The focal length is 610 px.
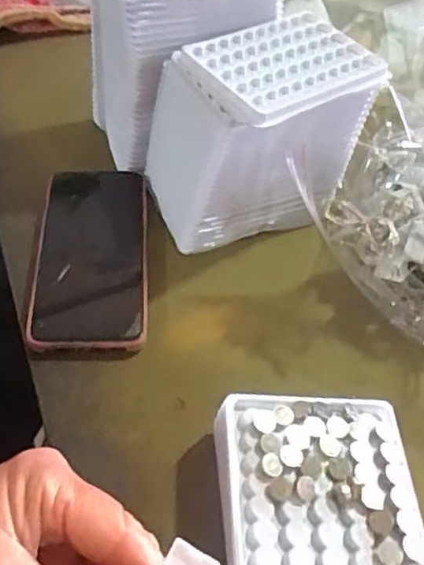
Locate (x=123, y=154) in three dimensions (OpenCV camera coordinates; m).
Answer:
(-0.074, -0.107, 0.497)

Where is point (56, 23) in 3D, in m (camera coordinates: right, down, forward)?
(-0.170, -0.283, 0.631)

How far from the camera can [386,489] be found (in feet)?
1.081

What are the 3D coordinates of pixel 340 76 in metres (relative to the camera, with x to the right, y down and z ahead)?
(0.088, -0.141, 0.411)

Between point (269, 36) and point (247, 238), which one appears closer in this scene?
point (269, 36)

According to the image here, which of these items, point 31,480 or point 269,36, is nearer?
point 31,480

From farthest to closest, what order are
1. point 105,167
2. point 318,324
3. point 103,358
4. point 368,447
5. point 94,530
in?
point 105,167 → point 318,324 → point 103,358 → point 368,447 → point 94,530

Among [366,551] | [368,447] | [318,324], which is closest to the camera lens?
[366,551]

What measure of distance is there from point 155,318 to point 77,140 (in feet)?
0.651

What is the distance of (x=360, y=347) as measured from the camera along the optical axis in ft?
1.402

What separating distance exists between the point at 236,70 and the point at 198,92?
0.030m

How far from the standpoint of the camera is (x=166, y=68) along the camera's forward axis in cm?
42.2

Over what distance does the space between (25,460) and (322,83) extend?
295 millimetres

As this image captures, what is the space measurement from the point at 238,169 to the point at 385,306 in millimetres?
136

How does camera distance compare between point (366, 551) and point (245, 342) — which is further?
point (245, 342)

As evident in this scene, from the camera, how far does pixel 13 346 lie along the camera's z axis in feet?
1.668

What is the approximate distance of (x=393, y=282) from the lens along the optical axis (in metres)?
0.414

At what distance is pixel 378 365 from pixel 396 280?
0.058m

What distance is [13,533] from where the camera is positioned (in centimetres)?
24.7

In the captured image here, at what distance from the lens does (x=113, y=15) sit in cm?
42.1

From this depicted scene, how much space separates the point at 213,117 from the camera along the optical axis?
0.391m

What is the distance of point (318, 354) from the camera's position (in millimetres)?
422

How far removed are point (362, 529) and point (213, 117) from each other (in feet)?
0.819
